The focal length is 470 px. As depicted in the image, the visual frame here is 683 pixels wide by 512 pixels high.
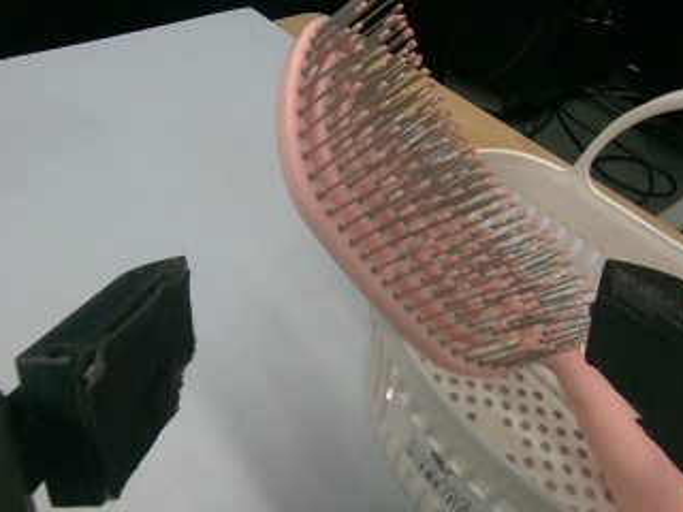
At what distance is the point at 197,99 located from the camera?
0.387 metres

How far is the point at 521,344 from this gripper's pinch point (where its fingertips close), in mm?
46

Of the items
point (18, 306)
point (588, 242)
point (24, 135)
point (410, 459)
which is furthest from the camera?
point (24, 135)

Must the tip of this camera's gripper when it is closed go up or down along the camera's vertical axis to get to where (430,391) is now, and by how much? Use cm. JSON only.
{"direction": "down", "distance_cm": 3.0}

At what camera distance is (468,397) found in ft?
0.736

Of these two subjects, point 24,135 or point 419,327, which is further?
point 24,135

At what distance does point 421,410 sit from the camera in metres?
0.138

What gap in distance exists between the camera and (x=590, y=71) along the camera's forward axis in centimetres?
154.6

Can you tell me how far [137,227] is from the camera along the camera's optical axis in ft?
0.946

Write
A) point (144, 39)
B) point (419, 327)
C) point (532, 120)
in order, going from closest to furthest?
point (419, 327) → point (144, 39) → point (532, 120)

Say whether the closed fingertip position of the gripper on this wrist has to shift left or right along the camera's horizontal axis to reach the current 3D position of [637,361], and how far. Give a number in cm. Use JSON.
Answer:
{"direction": "right", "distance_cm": 4.2}

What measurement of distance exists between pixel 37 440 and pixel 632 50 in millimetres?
2012

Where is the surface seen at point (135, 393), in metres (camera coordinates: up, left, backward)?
(-0.021, 0.031, -0.070)

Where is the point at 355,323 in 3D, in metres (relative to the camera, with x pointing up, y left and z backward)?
(-0.037, -0.008, -0.253)

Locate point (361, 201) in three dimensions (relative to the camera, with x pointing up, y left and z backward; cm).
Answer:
(1.3, -0.5, -10.7)

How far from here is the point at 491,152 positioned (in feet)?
0.628

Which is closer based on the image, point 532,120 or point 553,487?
point 553,487

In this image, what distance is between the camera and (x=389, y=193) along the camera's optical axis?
4.03 inches

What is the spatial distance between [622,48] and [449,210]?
6.121 feet

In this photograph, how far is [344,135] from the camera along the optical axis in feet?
0.358

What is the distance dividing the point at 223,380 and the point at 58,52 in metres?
0.374

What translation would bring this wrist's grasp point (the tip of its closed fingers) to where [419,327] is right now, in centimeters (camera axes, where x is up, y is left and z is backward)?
(-1.3, -1.2, -1.1)

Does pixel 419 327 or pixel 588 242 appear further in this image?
pixel 588 242

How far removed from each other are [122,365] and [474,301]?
3.65 inches

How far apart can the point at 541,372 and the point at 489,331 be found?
122 millimetres

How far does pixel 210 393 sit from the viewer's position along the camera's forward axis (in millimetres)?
221

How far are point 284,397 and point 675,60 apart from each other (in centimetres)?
175.9
